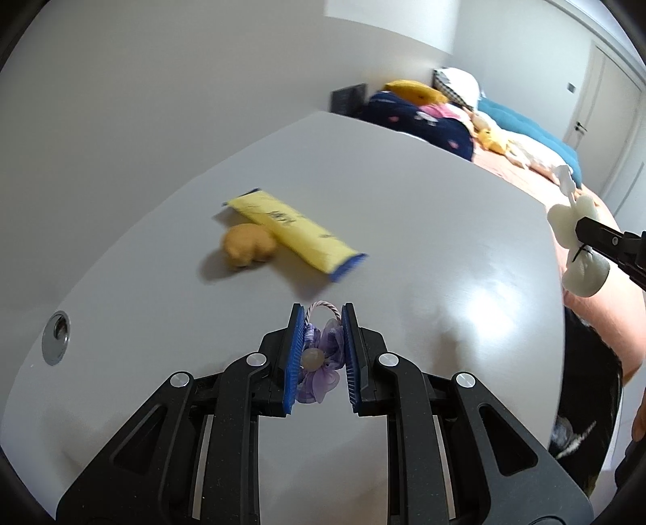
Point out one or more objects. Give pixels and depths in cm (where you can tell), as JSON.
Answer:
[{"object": "purple flower hair tie", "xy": [319, 364]}, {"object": "grey worktop", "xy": [404, 210], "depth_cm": 27.0}, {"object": "yellow packet", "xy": [295, 230], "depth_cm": 20.7}, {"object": "brown plush toy", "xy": [247, 246], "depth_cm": 19.5}]

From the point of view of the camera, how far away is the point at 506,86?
1620mm

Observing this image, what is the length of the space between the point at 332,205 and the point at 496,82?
2905 mm

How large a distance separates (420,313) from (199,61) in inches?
14.13

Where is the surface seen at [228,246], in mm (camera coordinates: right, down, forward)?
(-76, -9, 188)

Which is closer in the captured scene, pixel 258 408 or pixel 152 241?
pixel 258 408

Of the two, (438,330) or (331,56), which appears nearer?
(438,330)

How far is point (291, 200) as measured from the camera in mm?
271

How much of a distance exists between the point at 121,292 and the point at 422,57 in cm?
143.4

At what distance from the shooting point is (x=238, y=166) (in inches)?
12.44

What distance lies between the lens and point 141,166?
0.706ft

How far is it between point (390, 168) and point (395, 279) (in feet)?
0.619

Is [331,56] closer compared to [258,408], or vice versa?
[258,408]

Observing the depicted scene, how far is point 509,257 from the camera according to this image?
0.236 m

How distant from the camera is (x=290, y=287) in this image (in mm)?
201

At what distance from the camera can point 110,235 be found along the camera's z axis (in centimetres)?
21.1

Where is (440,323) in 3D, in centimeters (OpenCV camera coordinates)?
(9.5, 5.4, 18.5)

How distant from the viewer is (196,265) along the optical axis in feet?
0.685
